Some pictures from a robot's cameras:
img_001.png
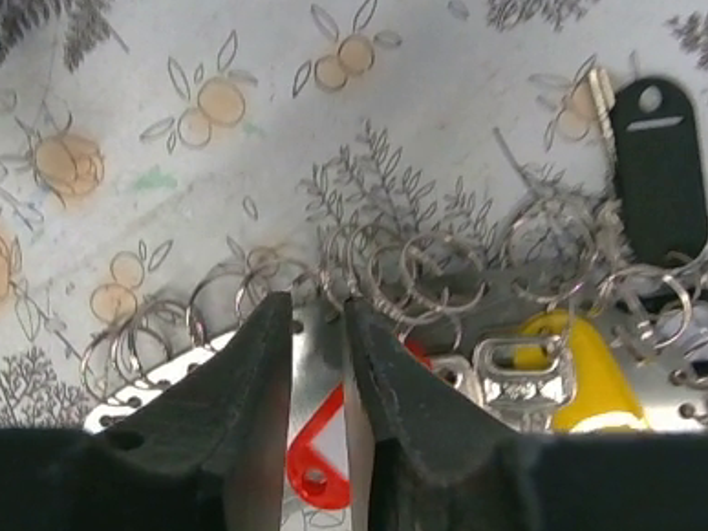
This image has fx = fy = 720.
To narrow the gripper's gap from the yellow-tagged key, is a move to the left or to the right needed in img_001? right
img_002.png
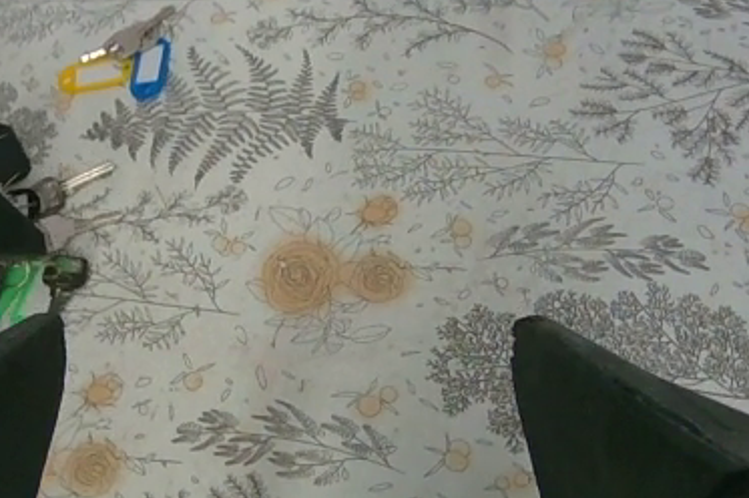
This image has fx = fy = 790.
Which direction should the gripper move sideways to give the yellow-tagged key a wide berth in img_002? right
